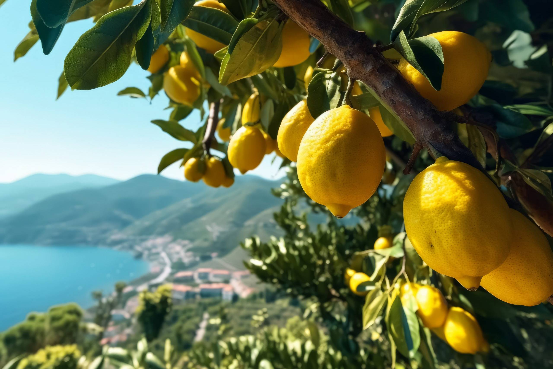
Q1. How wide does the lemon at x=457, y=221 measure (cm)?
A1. The lemon at x=457, y=221 is approximately 7.1cm in width.

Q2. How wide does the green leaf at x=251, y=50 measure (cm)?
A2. The green leaf at x=251, y=50 is approximately 4.6cm in width.

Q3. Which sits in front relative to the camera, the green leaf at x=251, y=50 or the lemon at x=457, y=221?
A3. In the comparison between the green leaf at x=251, y=50 and the lemon at x=457, y=221, the closer to the camera is the lemon.

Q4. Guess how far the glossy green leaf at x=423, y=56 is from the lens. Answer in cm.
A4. The glossy green leaf at x=423, y=56 appears at a camera distance of 26.9cm.

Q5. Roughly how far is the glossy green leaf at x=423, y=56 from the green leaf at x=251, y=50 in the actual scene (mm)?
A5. The glossy green leaf at x=423, y=56 and the green leaf at x=251, y=50 are 153mm apart.

